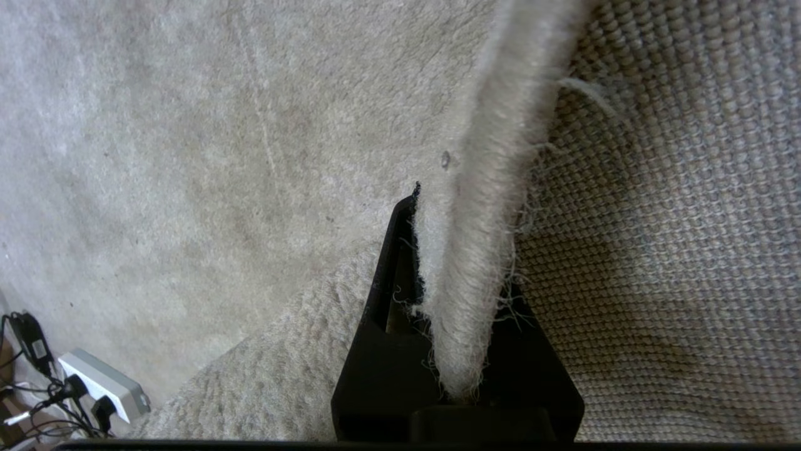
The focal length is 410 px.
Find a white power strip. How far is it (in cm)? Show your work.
Pixel: (107, 383)
Edges: (94, 398), (115, 369)
Size in the image = sqrt((115 - 94)**2 + (398 - 369)**2) = 36 px
True size ~ 6.0 cm
Distance = focal length * true size / size in the image = 410 * 6.0 / 36 = 68.3 cm
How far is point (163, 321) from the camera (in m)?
0.512
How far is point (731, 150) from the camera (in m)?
0.137
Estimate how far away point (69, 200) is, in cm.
53.0
